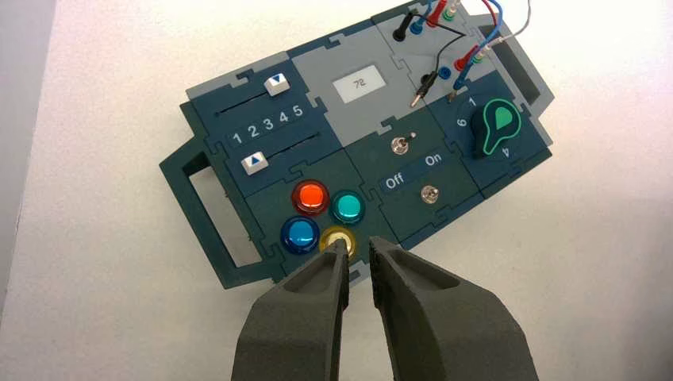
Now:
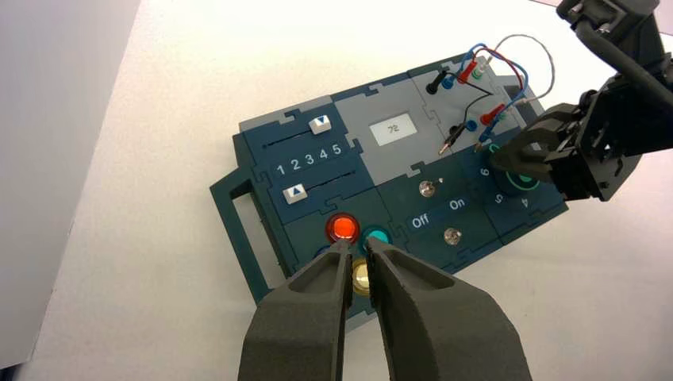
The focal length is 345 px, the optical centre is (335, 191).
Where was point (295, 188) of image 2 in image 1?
[253, 157]
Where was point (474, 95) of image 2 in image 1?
[445, 39]
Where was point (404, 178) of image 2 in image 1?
[374, 136]
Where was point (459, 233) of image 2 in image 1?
[436, 190]
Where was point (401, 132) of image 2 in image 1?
[368, 86]
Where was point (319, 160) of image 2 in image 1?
[279, 124]
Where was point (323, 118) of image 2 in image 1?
[278, 77]
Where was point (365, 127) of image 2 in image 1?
[328, 83]
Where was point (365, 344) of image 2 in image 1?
[349, 312]
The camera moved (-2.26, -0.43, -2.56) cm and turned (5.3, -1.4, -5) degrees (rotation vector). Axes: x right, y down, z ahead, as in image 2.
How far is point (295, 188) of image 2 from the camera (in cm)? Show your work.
In image 1: (253, 157)
Lens distortion: small
With the camera's turn undone = (253, 157) rotated by (-5.3, 1.4, 5) degrees = (264, 183)
Parallax in x = 264 - 295 = -31 px
Pixels from centre = 264 - 335 = -71 px
Depth = (focal length × move right - pixels from centre × move ahead) / parallax = (345 × (-2.26) - (-71) × (-2.56)) / (-31) = (-779.7 - 181.76) / (-31) = -961.46 / (-31) = 31.0 cm
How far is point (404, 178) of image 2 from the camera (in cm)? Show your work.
In image 1: (374, 136)
Lens distortion: small
With the camera's turn undone = (374, 136) rotated by (-5.3, 1.4, 5) degrees = (385, 172)
Parallax in x = 385 - 404 = -19 px
Pixels from centre = 385 - 335 = 50 px
Depth = (focal length × move right - pixels from centre × move ahead) / parallax = (345 × (-2.26) - 50 × (-2.56)) / (-19) = (-779.7 - (-128)) / (-19) = -651.7 / (-19) = 34.3 cm
